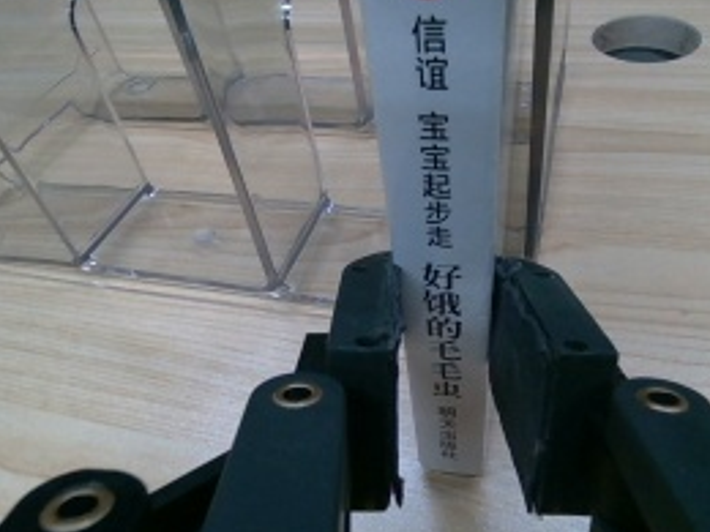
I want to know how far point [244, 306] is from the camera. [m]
Its depth is about 0.205 metres.
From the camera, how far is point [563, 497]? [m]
It's roughly 0.078 metres from the lens.
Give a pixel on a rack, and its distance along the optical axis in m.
[159, 137], 0.294 metres
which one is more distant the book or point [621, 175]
Point [621, 175], by depth.
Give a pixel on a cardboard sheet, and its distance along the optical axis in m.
There isn't a cardboard sheet in this view.
